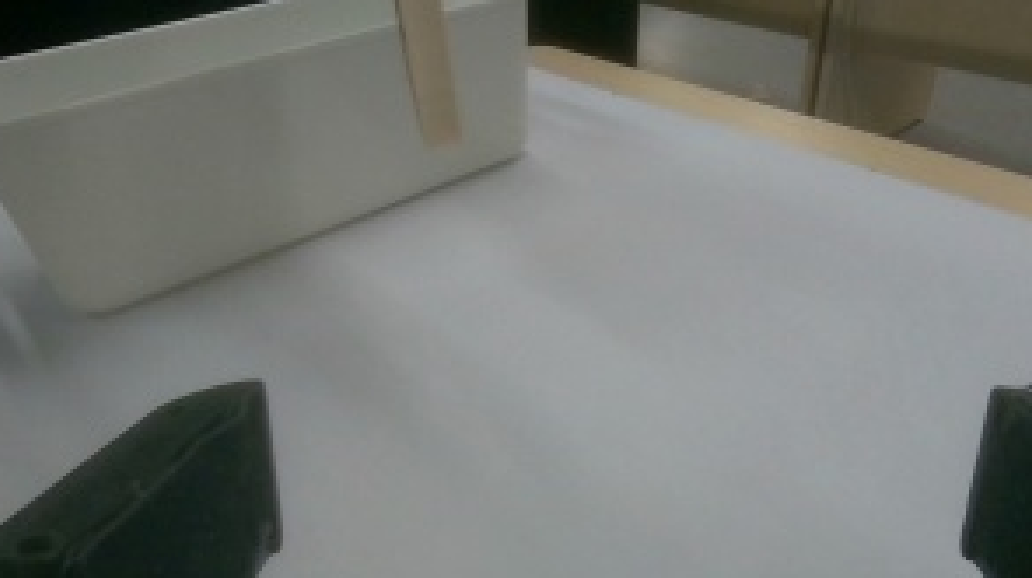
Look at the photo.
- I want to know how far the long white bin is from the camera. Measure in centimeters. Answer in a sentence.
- The long white bin sits 32.9 centimetres from the camera.
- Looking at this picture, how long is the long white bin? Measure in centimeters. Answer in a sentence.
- Taking its longest dimension, the long white bin measures about 25.6 centimetres.
